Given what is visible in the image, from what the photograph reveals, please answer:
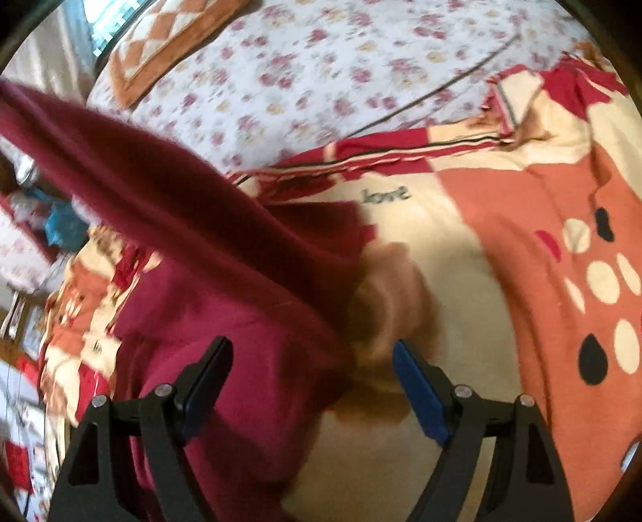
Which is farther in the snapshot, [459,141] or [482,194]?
[459,141]

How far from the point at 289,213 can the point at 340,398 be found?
207 millimetres

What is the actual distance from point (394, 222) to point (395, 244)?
0.092 feet

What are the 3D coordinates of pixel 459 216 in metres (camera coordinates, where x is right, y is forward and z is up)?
(0.127, 0.177, 0.049)

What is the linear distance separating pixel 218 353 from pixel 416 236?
0.563 feet

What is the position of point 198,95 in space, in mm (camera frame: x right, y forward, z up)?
(-201, 320, 319)

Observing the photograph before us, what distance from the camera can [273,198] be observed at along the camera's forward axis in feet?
1.120

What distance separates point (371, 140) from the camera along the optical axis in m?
0.288

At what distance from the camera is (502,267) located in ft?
0.437

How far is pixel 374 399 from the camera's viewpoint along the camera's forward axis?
0.436ft

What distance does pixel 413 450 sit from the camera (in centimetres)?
10.5

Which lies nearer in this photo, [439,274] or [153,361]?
[439,274]

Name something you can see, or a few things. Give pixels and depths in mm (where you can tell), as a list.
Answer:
- floral quilt (341,68): 258 mm
- taut band (133,176)
- dark red knitted garment (225,304)

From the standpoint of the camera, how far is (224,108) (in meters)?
0.326

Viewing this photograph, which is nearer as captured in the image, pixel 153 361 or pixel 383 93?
pixel 153 361

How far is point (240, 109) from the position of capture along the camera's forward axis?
321 mm

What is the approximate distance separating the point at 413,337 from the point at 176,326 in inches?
9.21

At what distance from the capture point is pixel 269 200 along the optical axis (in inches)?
13.48
